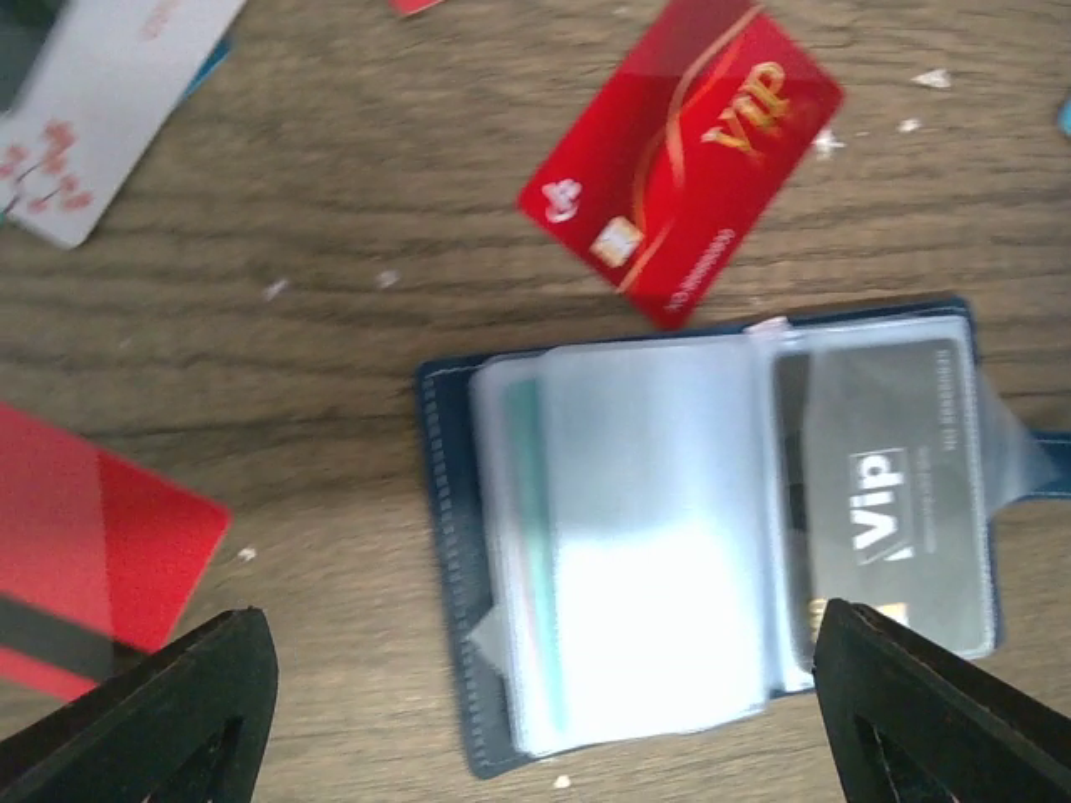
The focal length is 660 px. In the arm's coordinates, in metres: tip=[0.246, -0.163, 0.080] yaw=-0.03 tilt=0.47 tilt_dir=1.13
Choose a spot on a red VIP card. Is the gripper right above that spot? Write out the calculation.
Red VIP card: at (106, 544)
Spot straight below the gripper: (496, 556)
Error right in the picture ≈ -0.088 m
Error up in the picture ≈ 0.004 m
Picture right, in the arm's axes = (cos(yaw), sin(yaw)) = (cos(-0.03), sin(-0.03)) = (1.000, -0.030)
Picture up, in the arm's axes = (-sin(yaw), cos(yaw)) = (0.030, 1.000)
Move = error right * picture right + error up * picture up = -0.088 * (1.000, -0.030) + 0.004 * (0.030, 1.000) = (-0.088, 0.007) m
Goal = tip + move = (0.246, -0.163) + (-0.088, 0.007) = (0.158, -0.156) m
Distance to move = sqrt((-0.088)^2 + 0.007^2) = 0.088 m
Lined up (within 0.02 m)? 0.088 >= 0.02, so no
